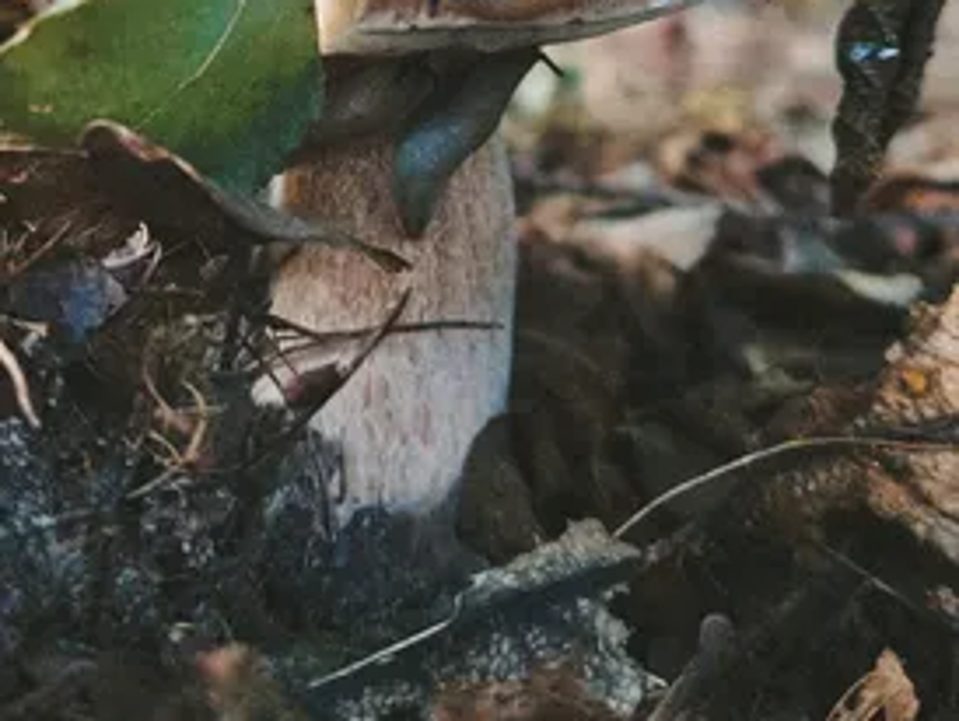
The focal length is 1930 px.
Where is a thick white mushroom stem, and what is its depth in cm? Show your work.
Location: (428, 337)
Endpoints: (393, 145), (400, 509)
Span in pixels = √((400 − 393)² + (509 − 145)²) = 364 px
Actual span ≈ 4.9 cm
Depth = focal length × actual span ÷ span in pixels = 1930 × 4.9 ÷ 364 = 26.0 cm
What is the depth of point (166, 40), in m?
0.20
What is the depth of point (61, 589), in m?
0.21
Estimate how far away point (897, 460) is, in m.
0.25
